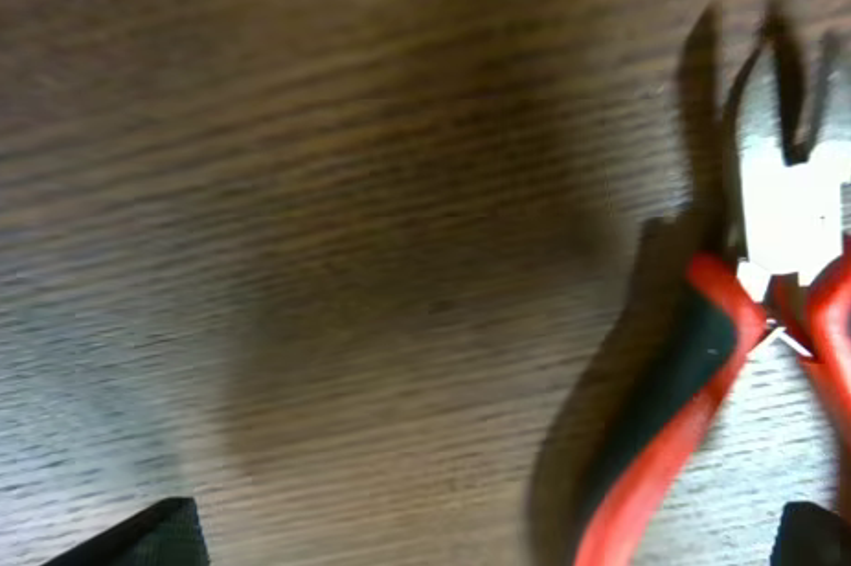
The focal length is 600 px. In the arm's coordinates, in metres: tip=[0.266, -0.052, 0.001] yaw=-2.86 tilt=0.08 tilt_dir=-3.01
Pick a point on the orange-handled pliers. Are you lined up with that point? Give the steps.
Orange-handled pliers: pixel (794, 245)
Spot straight below the gripper: (475, 468)
Gap right in the image ≈ 0.043 m
Gap up in the image ≈ 0.045 m
Image right, in the arm's axes = (cos(yaw), sin(yaw)) = (cos(-2.86), sin(-2.86)) = (-0.961, -0.278)
Image up, in the arm's axes = (-sin(yaw), cos(yaw)) = (0.278, -0.961)
Move = gap right · image right + gap up · image up = 0.043 · (-0.961, -0.278) + 0.045 · (0.278, -0.961) = (-0.029, -0.055) m
Goal = tip + move = (0.266, -0.052) + (-0.029, -0.055) = (0.237, -0.107) m
Distance to move = √((-0.029)² + (-0.055)²) = 0.062 m
Lined up (within 0.02 m)? 0.062 ≥ 0.02, so no
